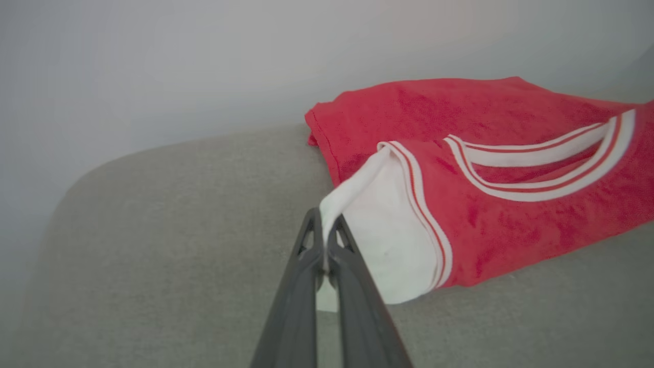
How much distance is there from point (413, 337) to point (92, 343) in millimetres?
258

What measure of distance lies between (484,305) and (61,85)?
0.579 meters

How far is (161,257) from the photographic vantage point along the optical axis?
230 millimetres

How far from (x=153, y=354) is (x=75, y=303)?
3.83 inches

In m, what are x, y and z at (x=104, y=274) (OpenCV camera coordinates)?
(-0.206, 0.090, 0.224)

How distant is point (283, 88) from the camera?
386 millimetres

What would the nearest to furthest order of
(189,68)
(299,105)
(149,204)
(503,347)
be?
(503,347), (149,204), (189,68), (299,105)

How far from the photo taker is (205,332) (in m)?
0.193

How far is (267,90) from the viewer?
387mm

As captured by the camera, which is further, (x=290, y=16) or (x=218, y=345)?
(x=290, y=16)

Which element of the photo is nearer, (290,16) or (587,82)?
(290,16)

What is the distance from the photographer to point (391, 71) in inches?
15.08

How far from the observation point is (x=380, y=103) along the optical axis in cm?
30.2

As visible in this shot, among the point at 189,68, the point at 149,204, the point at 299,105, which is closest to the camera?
the point at 149,204

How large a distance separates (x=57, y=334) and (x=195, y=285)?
126mm

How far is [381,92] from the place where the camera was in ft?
1.000

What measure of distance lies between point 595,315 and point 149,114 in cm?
59.2

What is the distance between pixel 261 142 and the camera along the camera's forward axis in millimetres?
317

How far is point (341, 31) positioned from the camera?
0.334 meters

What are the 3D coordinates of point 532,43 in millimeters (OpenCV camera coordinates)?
(328, -214, 379)

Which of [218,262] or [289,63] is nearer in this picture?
[218,262]

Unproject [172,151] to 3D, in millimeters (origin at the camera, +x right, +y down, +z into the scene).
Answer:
(-194, -34, 313)

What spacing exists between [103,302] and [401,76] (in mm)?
452
